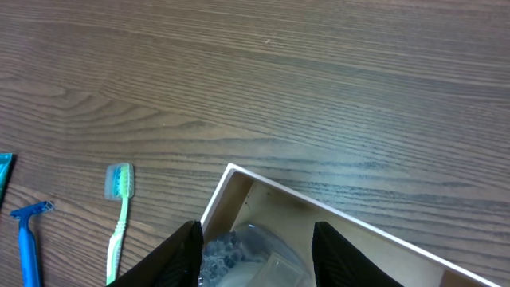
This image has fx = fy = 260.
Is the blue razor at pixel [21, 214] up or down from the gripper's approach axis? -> down
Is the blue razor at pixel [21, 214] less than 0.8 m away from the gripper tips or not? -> yes
